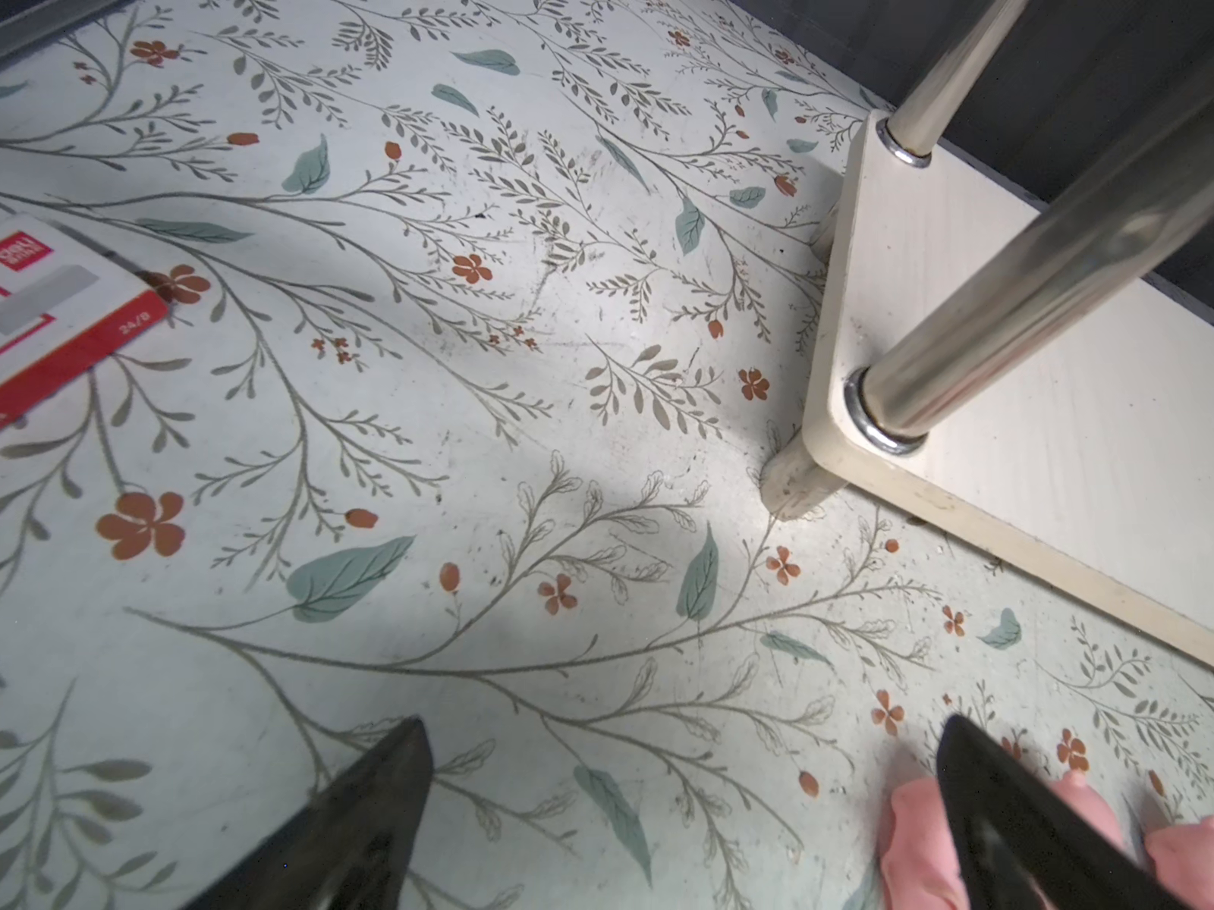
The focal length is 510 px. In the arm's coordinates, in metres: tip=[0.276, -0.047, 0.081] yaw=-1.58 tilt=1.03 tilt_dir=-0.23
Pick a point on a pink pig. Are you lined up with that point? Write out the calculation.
Pink pig: pixel (1201, 864)
Going straight down, the gripper lands at: (598, 760)
Gap right in the image ≈ 0.224 m
Gap up in the image ≈ -0.032 m
Image right, in the arm's axes = (cos(yaw), sin(yaw)) = (cos(-1.58), sin(-1.58)) = (-0.009, -1.000)
Image up, in the arm's axes = (-sin(yaw), cos(yaw)) = (1.000, -0.009)
Move = gap right * image right + gap up * image up = 0.224 * (-0.009, -1.000) + (-0.032) * (1.000, -0.009) = (-0.034, -0.224) m
Target = tip + move = (0.276, -0.047) + (-0.034, -0.224) = (0.242, -0.271) m
Length of the move = sqrt((-0.034)^2 + (-0.224)^2) = 0.227 m
Lined up (within 0.02 m)? 0.227 >= 0.02, so no
